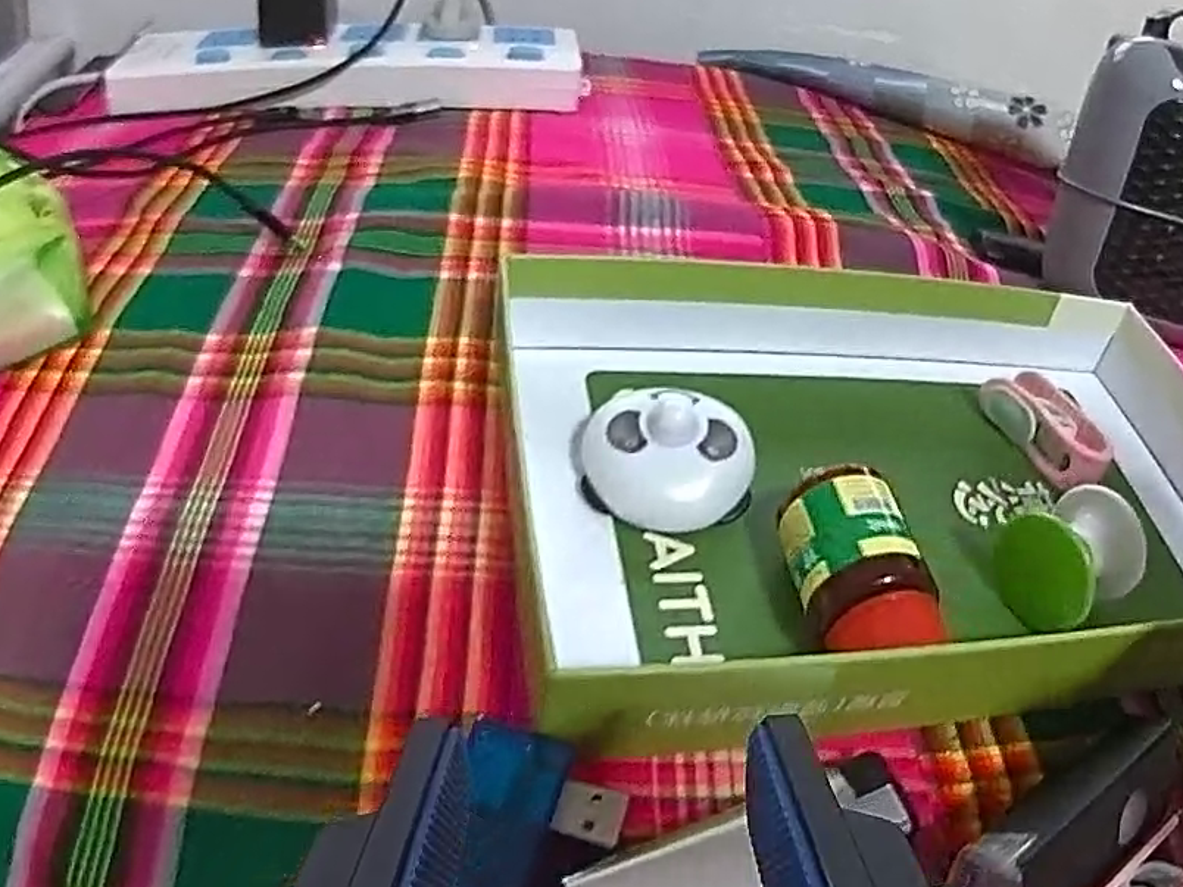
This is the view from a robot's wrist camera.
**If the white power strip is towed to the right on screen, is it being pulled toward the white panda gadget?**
yes

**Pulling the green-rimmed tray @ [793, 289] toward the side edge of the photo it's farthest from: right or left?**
left

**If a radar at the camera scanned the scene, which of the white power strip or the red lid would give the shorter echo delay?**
the red lid

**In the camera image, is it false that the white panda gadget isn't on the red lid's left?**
yes

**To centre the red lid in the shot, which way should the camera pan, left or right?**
right

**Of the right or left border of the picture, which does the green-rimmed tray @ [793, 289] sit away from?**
left

